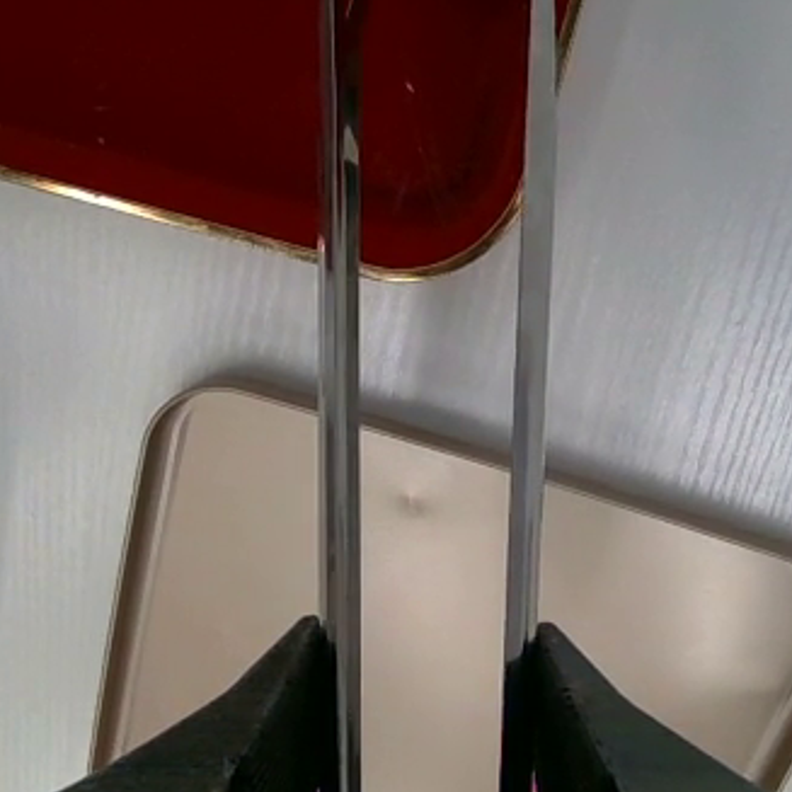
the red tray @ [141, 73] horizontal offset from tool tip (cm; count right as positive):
-6.6
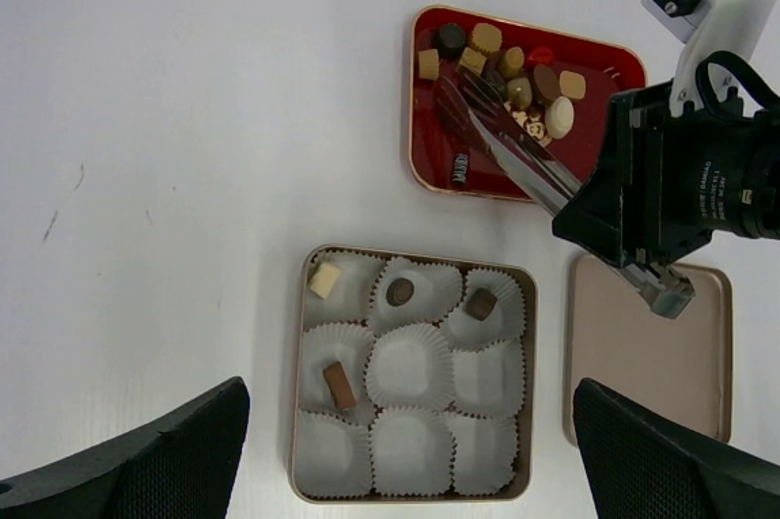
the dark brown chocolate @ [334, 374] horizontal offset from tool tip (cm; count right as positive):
-6.2
